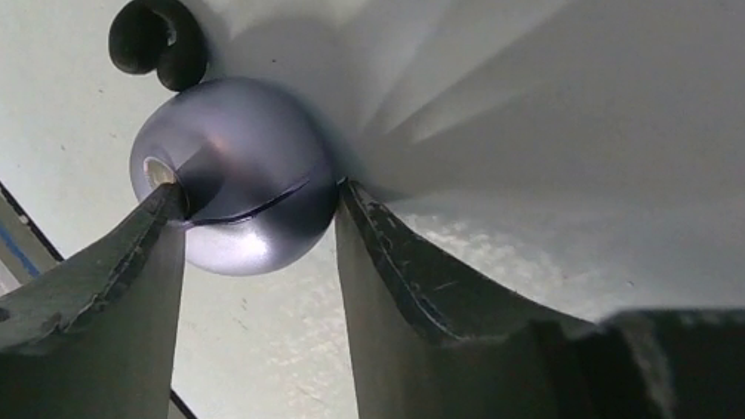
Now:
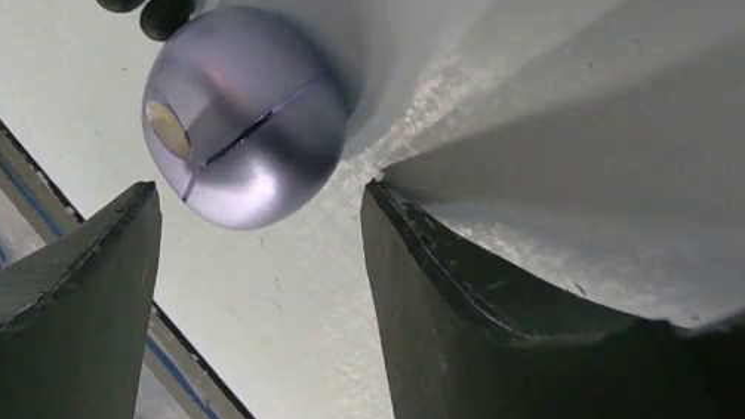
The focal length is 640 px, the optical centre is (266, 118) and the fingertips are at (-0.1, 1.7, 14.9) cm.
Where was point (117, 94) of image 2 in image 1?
[90, 113]
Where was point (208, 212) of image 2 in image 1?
[201, 258]
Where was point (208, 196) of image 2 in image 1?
[204, 238]
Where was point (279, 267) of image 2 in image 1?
[248, 290]
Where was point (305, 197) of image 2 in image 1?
[299, 253]
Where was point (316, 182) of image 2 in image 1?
[309, 239]
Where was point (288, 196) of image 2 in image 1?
[282, 251]
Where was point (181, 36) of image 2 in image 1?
[189, 100]
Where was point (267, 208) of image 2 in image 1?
[262, 261]
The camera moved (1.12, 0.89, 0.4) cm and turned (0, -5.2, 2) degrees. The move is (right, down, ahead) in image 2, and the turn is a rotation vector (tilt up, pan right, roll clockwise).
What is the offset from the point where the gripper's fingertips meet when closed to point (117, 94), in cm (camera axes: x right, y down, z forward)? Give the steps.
Same point in image 1: (90, 113)
Lens distortion: small
Corrected for the turn = (90, 113) rotated by (0, 5.2, -2) degrees = (151, 118)
Parallax in x = 151 - 117 = 34 px
Pixels from centre = 151 - 266 = -115 px
Depth = (focal length * move right - pixels from centre * move ahead) / parallax = (640 * 1.12 - (-115) * 0.4) / 34 = (716.8 - (-46)) / 34 = 762.8 / 34 = 22.4 cm
Right of the camera = (x - centre x) * depth / focal length = (117 - 266) * 22.4 / 640 = -5.2 cm
Down from the camera = (y - centre y) * depth / focal length = (94 - 118) * 22.4 / 640 = -0.8 cm
Offset = (right, down, depth) - fingertips = (-5.2, -0.8, 22.4) - (-0.1, 1.7, 14.9) = (-5.1, -2.5, 7.5) cm
Is that point where the fingertips would close? no
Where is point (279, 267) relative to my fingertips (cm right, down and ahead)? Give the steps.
Same point in image 1: (248, 290)
Lens distortion: small
Corrected for the turn = (248, 290) rotated by (0, 5.2, -2) degrees = (312, 290)
Parallax in x = 312 - 279 = 33 px
Pixels from centre = 312 - 266 = 46 px
Depth = (focal length * move right - pixels from centre * move ahead) / parallax = (640 * 1.12 - 46 * 0.4) / 33 = (716.8 - 18.4) / 33 = 698.4 / 33 = 21.2 cm
Right of the camera = (x - centre x) * depth / focal length = (279 - 266) * 21.2 / 640 = 0.4 cm
Down from the camera = (y - centre y) * depth / focal length = (267 - 118) * 21.2 / 640 = 4.9 cm
Offset = (right, down, depth) - fingertips = (0.4, 4.9, 21.2) - (-0.1, 1.7, 14.9) = (0.5, 3.2, 6.3) cm
Is that point where the fingertips would close? no
